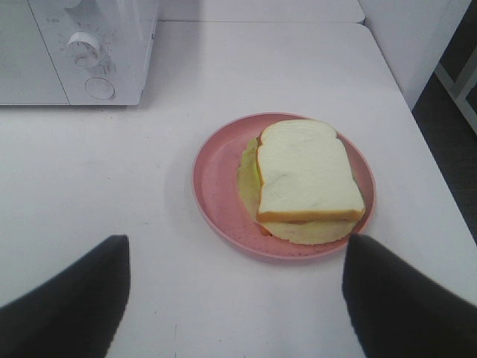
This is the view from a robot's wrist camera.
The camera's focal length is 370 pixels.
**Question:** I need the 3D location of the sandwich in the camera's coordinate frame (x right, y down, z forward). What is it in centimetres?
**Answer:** (6.5, 2.7, 39.5)

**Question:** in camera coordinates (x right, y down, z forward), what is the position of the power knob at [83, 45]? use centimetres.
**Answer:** (-17.2, -13.3, 41.7)

